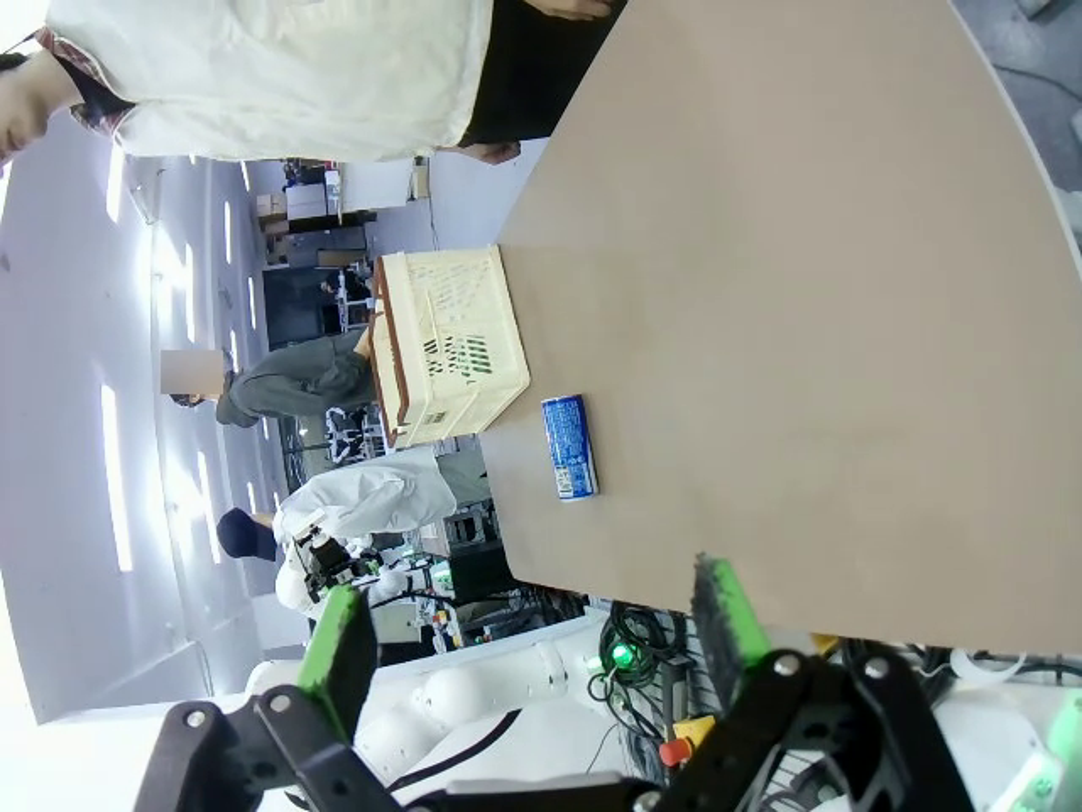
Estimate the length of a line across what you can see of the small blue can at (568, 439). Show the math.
Real span ~ 13.6 cm
Opposite edges: (561, 396), (578, 500)
Apparent span = sqrt((578 - 561)**2 + (500 - 396)**2) = 105 px
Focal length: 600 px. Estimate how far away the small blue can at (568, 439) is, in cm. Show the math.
Distance from the camera = focal length * real span / apparent span = 600 * 13.6 / 105 = 77.7 cm
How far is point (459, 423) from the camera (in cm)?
111.4
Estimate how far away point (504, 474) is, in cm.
118.2
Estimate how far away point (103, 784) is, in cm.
140.1
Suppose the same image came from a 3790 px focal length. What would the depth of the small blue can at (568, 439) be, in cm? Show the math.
Distance from the camera = focal length * real span / apparent span = 3790 * 13.6 / 105 = 490.9 cm
